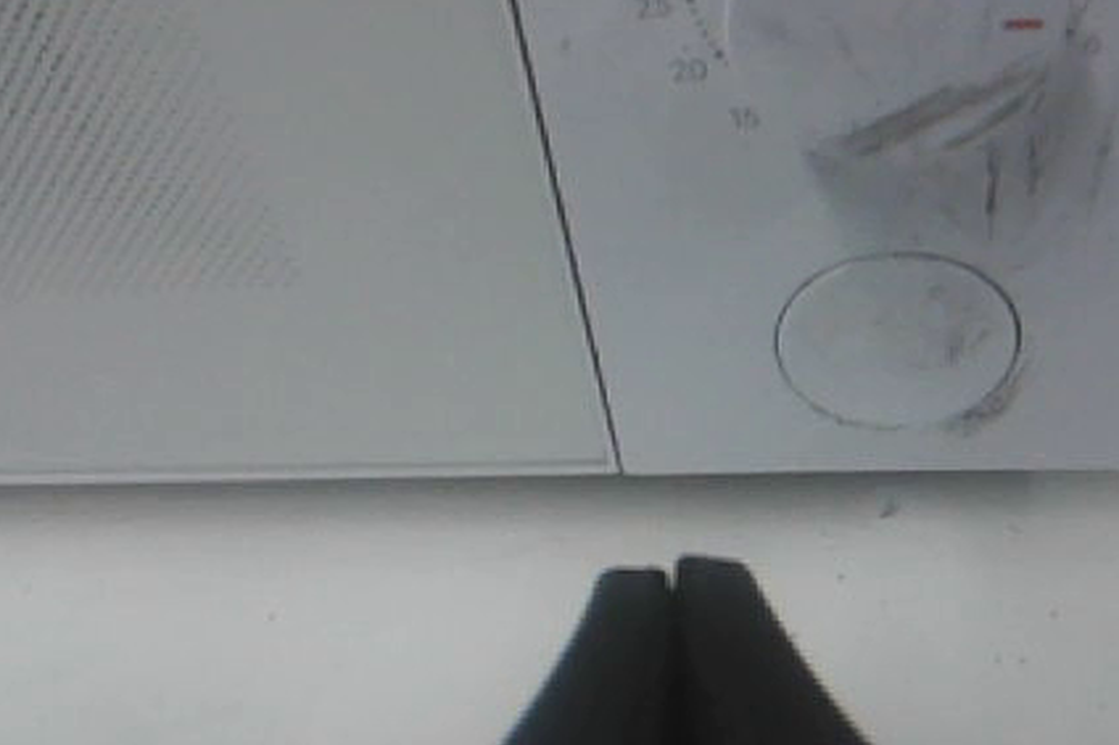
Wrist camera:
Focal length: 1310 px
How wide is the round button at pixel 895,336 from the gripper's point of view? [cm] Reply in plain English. The round button at pixel 895,336 is approximately 3.5cm in width.
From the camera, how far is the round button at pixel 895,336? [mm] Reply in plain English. The depth of the round button at pixel 895,336 is 197mm.
